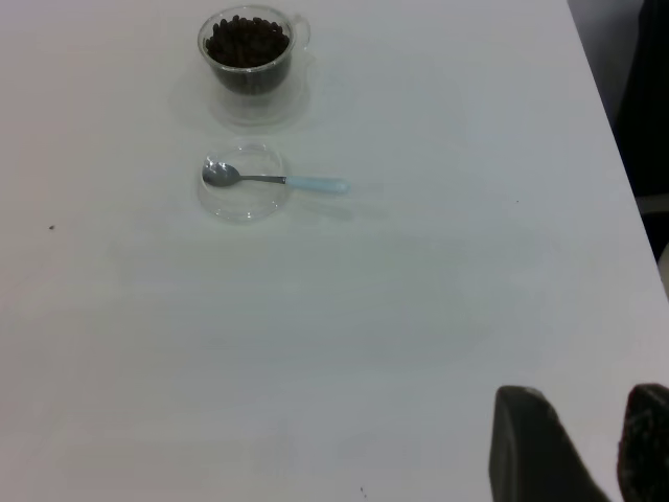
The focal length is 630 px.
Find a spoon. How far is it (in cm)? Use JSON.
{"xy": [220, 175], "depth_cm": 57.9}
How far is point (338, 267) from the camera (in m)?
0.535
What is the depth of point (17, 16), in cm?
71.4
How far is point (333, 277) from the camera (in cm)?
53.0
